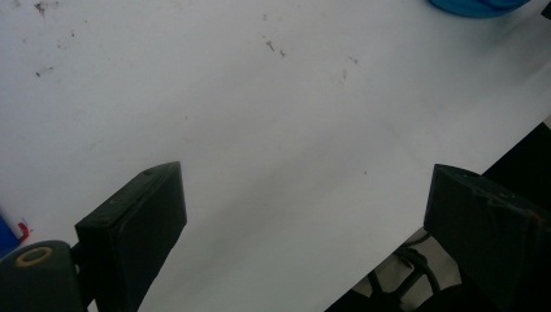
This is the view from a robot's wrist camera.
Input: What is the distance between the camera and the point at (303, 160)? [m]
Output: The camera is 0.186 m from the point at (303, 160).
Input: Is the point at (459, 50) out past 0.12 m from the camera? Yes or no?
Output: Yes
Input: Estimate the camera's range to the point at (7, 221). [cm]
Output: It's 15.8 cm away.
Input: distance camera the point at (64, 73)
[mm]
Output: 171 mm or so.
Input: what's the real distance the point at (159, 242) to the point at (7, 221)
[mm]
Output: That's roughly 144 mm.
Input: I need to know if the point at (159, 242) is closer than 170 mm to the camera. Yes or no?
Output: Yes
